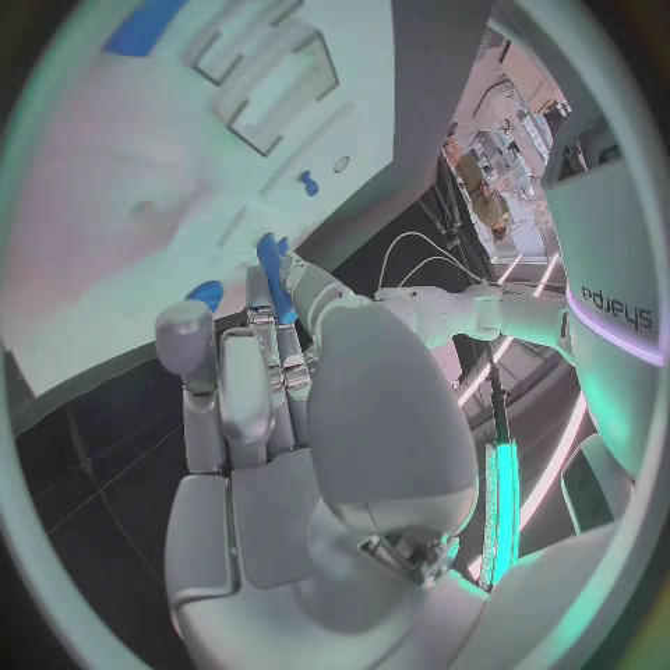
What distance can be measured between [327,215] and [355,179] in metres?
0.071

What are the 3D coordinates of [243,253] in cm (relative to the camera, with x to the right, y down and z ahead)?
(-10.9, -8.3, 21.9)

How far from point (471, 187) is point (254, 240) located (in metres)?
3.212

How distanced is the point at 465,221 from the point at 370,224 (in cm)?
126.5

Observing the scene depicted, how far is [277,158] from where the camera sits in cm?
13.0

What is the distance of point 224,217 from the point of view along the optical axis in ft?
0.483

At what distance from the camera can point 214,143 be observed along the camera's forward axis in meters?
0.085

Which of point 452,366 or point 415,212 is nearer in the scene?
point 415,212

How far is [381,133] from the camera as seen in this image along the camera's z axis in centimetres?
17.1

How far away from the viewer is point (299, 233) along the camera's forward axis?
0.925ft

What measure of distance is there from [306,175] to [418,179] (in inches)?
15.17

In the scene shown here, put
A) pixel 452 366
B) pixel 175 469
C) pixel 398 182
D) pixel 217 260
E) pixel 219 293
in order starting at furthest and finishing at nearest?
pixel 452 366, pixel 175 469, pixel 398 182, pixel 219 293, pixel 217 260

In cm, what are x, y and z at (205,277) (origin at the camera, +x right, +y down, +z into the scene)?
(-15.3, -5.7, 20.1)

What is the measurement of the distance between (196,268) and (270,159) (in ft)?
0.409

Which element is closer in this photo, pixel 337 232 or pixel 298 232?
pixel 298 232

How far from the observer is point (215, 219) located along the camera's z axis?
14.3 cm

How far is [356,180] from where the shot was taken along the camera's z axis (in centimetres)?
24.3

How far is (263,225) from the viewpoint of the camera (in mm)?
200

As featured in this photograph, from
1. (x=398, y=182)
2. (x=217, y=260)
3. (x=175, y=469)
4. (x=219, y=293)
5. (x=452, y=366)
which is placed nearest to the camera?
(x=217, y=260)

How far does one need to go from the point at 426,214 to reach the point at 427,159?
0.345 meters

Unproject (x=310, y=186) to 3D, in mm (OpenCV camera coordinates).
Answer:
(-18, -118, 166)

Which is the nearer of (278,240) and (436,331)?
(278,240)

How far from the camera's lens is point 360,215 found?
38.9 centimetres
